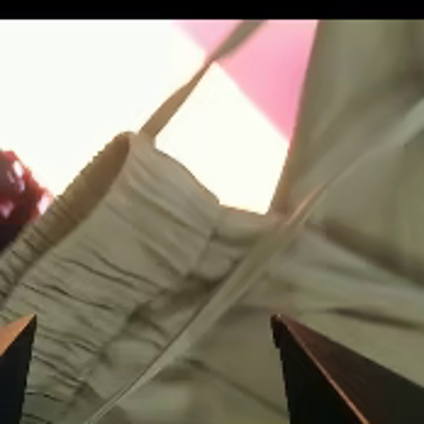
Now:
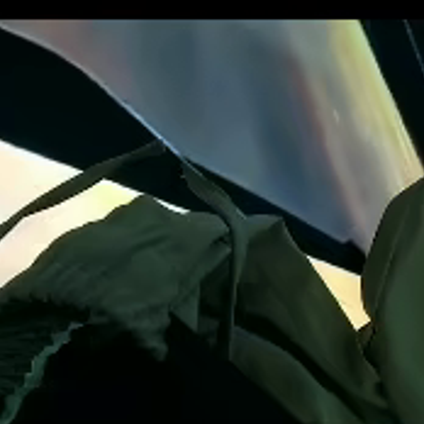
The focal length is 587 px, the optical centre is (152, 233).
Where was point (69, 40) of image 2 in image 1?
out of view
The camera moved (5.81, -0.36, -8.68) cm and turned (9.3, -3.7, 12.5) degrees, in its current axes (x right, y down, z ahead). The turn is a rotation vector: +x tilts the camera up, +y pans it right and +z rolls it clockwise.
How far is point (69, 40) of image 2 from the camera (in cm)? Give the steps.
Match in image 1: out of view, so can't triangulate
Estimated depth ~ 36.9 cm
